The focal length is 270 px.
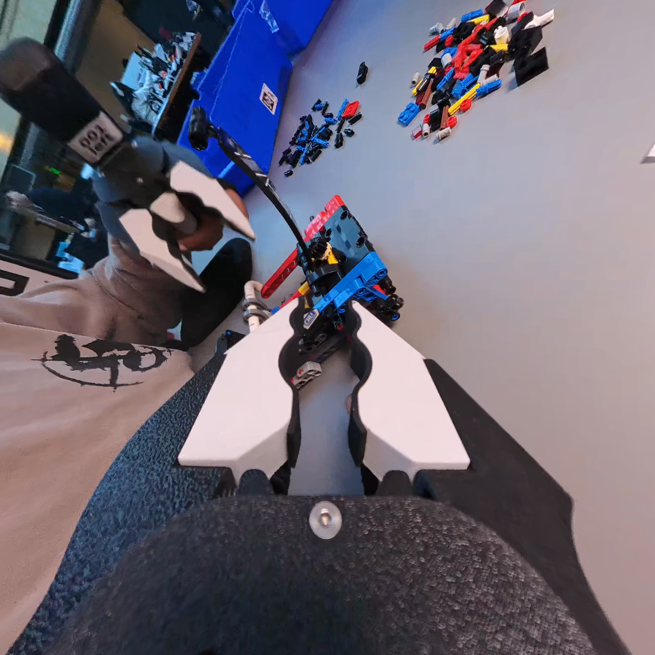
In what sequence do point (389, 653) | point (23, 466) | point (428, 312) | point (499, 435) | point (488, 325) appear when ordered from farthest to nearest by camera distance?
1. point (23, 466)
2. point (428, 312)
3. point (488, 325)
4. point (499, 435)
5. point (389, 653)

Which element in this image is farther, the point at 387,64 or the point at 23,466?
the point at 387,64

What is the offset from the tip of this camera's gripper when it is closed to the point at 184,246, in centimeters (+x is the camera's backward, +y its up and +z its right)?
(-14.7, 7.4, -15.6)

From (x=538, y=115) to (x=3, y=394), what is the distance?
0.480 metres

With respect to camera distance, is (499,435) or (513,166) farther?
(513,166)

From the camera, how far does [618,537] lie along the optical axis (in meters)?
0.099

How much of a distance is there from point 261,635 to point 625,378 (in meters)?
0.148

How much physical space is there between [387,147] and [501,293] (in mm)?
188

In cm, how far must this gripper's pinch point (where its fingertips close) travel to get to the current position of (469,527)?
11.8

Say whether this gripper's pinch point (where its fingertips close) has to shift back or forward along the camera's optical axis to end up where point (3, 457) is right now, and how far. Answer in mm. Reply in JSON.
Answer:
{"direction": "forward", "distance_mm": 68}

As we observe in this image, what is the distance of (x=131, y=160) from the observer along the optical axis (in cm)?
25.0

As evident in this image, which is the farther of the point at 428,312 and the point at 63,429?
the point at 63,429

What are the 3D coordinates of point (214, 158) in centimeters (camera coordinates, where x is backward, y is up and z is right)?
(-58.2, 35.7, -23.9)

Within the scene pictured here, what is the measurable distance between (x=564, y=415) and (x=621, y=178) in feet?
0.374

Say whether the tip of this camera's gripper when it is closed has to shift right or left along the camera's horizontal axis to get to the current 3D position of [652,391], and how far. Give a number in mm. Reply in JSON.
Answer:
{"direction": "right", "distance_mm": 123}

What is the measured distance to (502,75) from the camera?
192 mm

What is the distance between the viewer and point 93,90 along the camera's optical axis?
4474mm

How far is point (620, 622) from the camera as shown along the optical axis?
94 mm

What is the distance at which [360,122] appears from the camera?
301 millimetres

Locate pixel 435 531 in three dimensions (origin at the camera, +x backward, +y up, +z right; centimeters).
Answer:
(-4.8, -3.6, 1.9)

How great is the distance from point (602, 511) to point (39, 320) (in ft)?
1.770

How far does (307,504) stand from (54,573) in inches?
10.74

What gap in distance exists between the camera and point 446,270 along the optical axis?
177 mm

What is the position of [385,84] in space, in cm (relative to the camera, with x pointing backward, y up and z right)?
(-28.9, 25.5, 6.1)

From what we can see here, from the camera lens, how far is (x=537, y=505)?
0.055 m

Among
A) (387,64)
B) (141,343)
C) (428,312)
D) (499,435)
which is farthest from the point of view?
(141,343)

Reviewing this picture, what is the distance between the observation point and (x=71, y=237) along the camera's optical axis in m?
3.058
